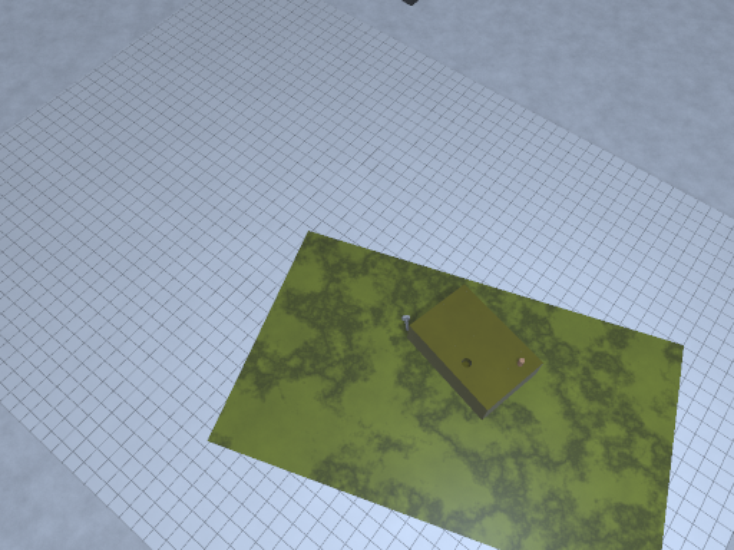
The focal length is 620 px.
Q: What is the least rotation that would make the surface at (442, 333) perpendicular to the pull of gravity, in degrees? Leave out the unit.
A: 0
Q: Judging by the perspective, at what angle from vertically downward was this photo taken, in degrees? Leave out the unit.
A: 30
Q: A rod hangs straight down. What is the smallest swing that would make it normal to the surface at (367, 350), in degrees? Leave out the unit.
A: 0
